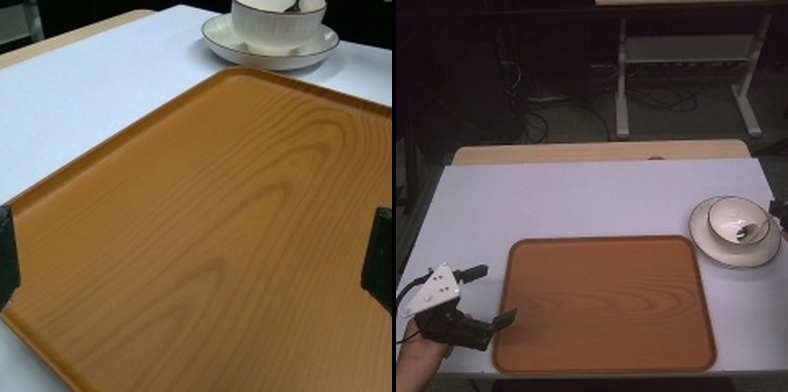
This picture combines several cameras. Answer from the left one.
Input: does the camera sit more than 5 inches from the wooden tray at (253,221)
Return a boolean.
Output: True
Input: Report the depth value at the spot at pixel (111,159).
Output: 30.5 centimeters
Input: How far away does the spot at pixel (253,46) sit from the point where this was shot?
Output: 46.0 centimeters
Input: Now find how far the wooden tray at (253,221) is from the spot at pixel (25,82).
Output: 32.7 centimeters
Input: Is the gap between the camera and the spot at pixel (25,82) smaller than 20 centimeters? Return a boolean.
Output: False
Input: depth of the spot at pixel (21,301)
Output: 20.1 centimeters
